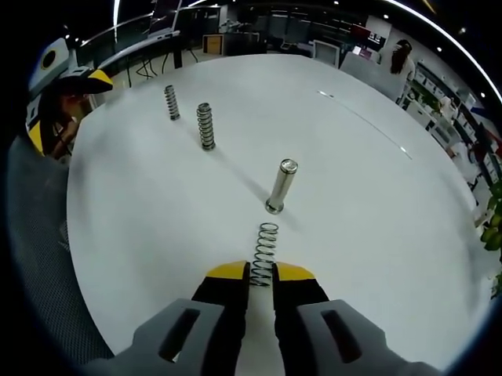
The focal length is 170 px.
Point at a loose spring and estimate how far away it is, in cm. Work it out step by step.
Pixel: (267, 249)
Edges: (254, 252), (274, 256)
Span in pixels = √((274 - 254)² + (256 - 252)²) = 20 px
Physical span ≈ 1.7 cm
Depth = focal length × physical span / span in pixels = 170 × 1.7 / 20 = 14.4 cm
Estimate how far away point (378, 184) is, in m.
0.193
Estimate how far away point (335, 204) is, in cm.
16.7
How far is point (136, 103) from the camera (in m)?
0.271
